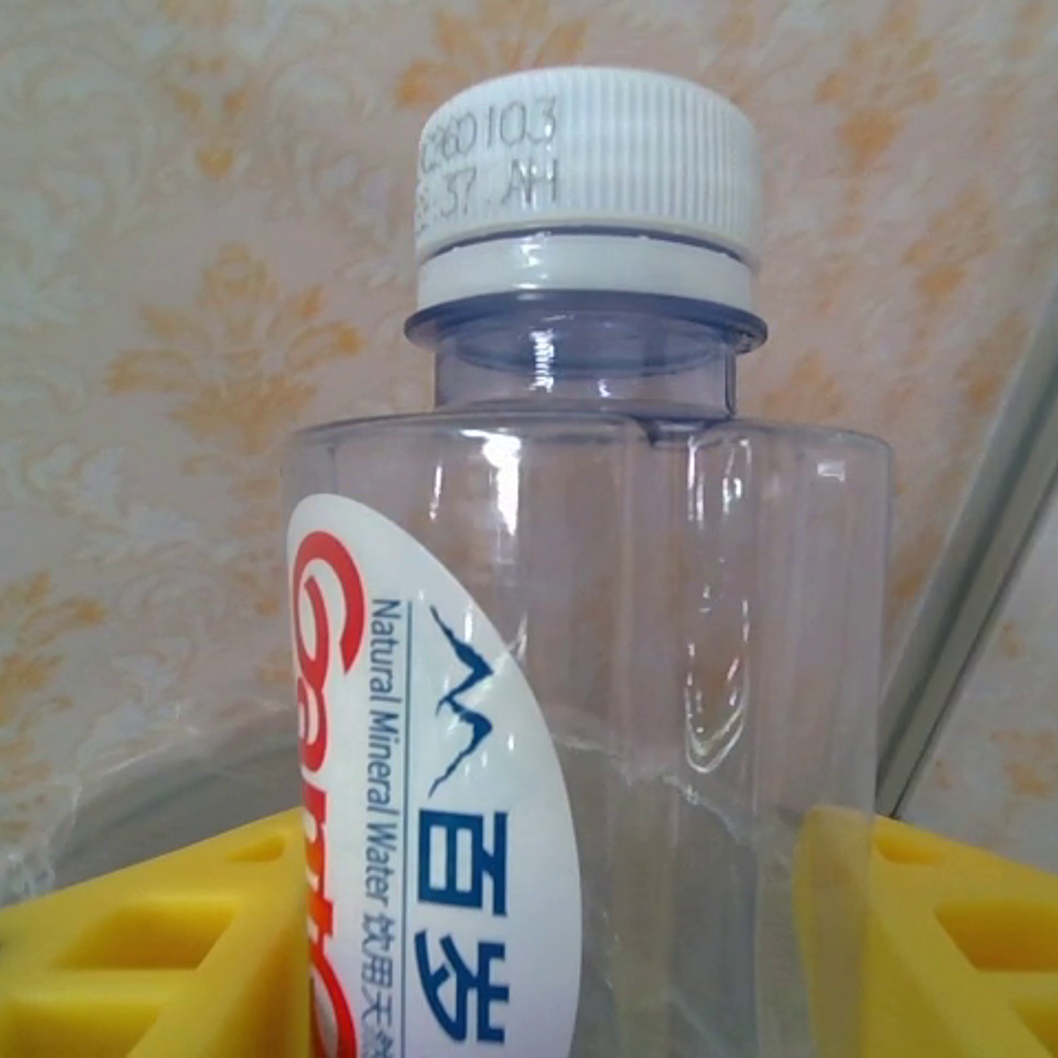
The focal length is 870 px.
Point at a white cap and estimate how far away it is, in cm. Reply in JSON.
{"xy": [547, 166], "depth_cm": 6.7}
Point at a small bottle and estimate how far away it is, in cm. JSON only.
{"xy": [587, 594], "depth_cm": 6.2}
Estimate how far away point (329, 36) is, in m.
0.181
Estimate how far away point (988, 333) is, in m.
0.407
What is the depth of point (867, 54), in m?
0.271
